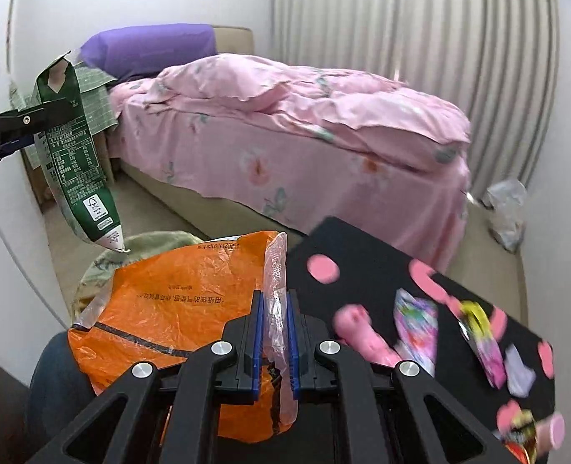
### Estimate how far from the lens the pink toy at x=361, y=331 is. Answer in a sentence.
The distance between the lens and the pink toy at x=361, y=331 is 0.23 m.

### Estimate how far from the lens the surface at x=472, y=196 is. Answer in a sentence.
The distance between the lens and the surface at x=472, y=196 is 1.77 m.

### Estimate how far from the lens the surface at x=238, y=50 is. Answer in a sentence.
The distance between the lens and the surface at x=238, y=50 is 1.93 m.

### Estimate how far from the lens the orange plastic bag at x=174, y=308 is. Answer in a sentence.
The distance between the lens and the orange plastic bag at x=174, y=308 is 0.13 m.

